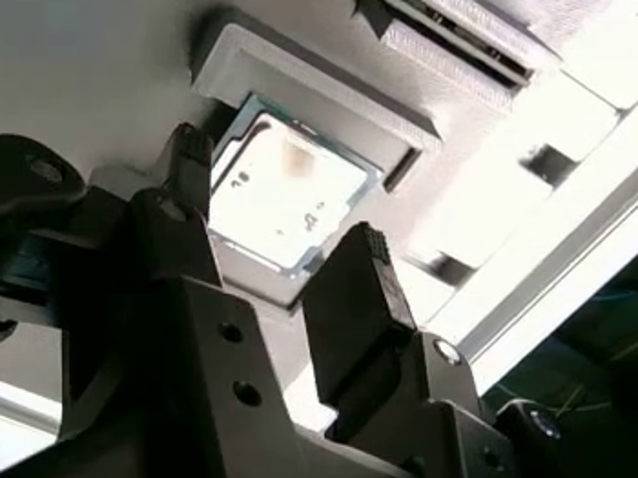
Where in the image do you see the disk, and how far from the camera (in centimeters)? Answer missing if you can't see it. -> missing
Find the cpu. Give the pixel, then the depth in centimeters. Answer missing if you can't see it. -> (287,194), 17.4 cm
